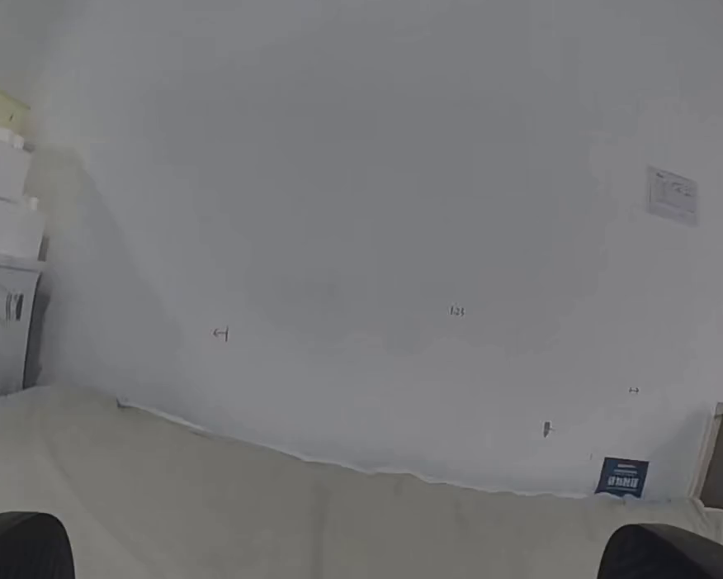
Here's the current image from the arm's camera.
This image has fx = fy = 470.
Q: Could you check which is nearer to the camera, the spot at pixel (x=534, y=154) or the spot at pixel (x=578, y=522)?
A: the spot at pixel (x=578, y=522)
Q: In three-dimensional space, how far apart are the spot at pixel (x=300, y=133) and the spot at pixel (x=534, y=154)? Answer in meters.
A: 0.71 metres
Q: Under 0.87 metres from the camera, the spot at pixel (x=300, y=133)? (yes/no)
A: no
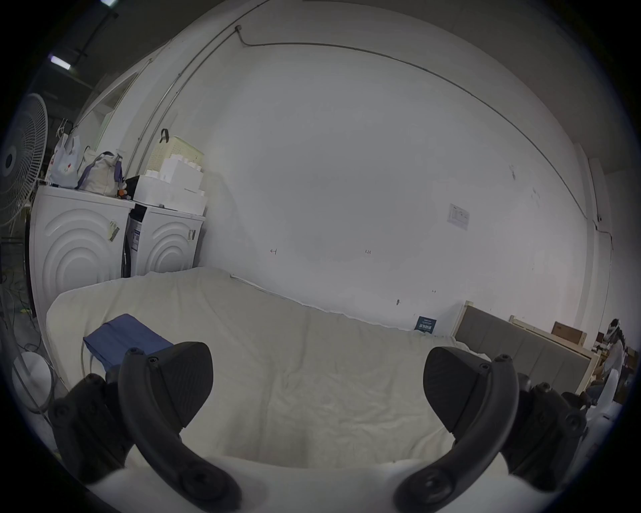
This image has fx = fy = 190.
Q: In three-dimensional space, how far apart are the spot at pixel (x=221, y=316) and the spot at pixel (x=391, y=258)? Answer in meters.
A: 1.13 metres
Q: Under 1.3 metres from the camera, the spot at pixel (x=221, y=316)? (yes/no)
A: yes
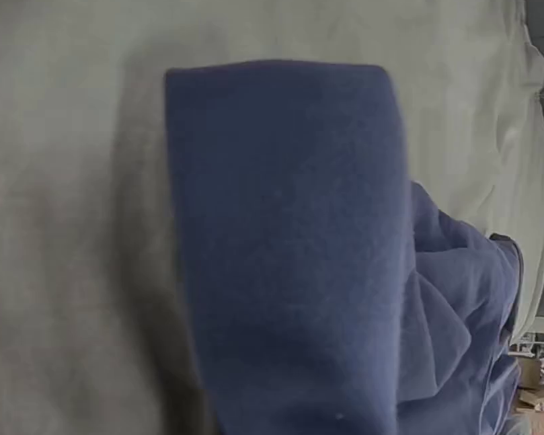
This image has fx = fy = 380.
Q: In three-dimensional space, how far apart are the spot at pixel (x=498, y=176) and the spot at pixel (x=260, y=69)? Answer in meters.
A: 0.45 metres
Q: Under 0.05 metres from the camera, the spot at pixel (x=128, y=7)? (yes/no)
A: no
